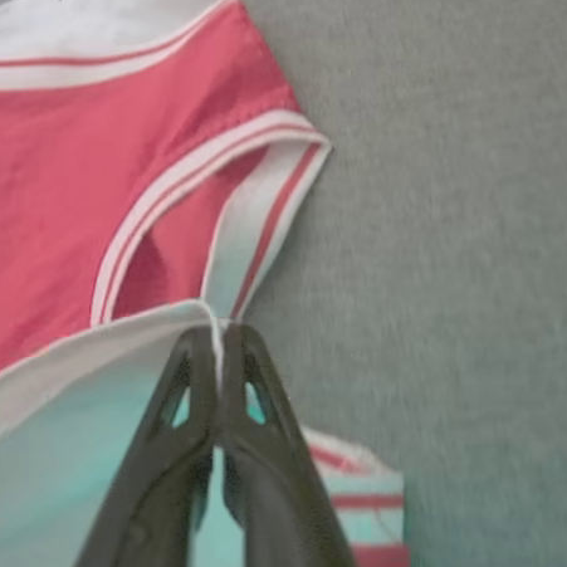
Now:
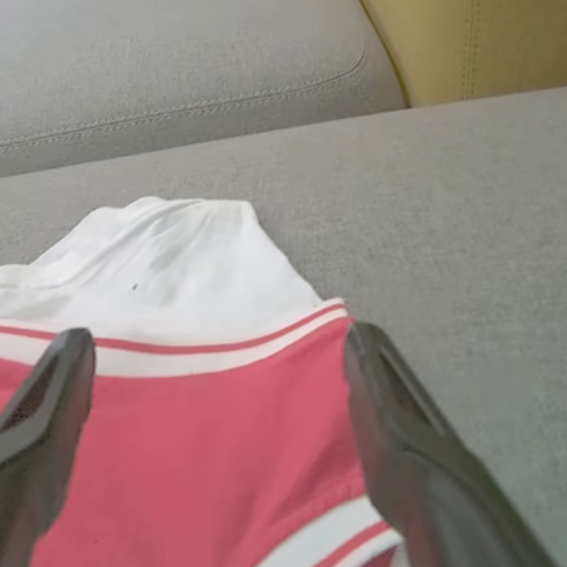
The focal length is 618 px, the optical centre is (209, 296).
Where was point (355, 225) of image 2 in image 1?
[317, 4]
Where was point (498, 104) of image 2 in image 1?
out of view
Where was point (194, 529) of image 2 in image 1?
hidden
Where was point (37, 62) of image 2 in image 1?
out of view
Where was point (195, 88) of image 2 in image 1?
out of view
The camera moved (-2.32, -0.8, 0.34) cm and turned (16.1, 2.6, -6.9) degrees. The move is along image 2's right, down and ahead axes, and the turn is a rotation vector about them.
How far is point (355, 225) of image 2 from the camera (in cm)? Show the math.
Match in image 1: (317, 4)
Lens distortion: small
Without the rotation = (317, 4) rotated by (-16.1, -2.6, 6.9) degrees = (302, 209)
Shift in x = 302 − 355 = -53 px
Pixels from centre = 302 − 209 = 93 px
Depth = (focal length × move right − pixels from centre × move ahead) / shift = (618 × (-2.32) − 93 × 0.34) / (-53) = (-1433.76 − 31.62) / (-53) = -1465.38 / (-53) = 27.6 cm
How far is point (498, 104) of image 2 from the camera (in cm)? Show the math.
Match in image 1: out of view, so can't triangulate
Depth ≈ 36.5 cm
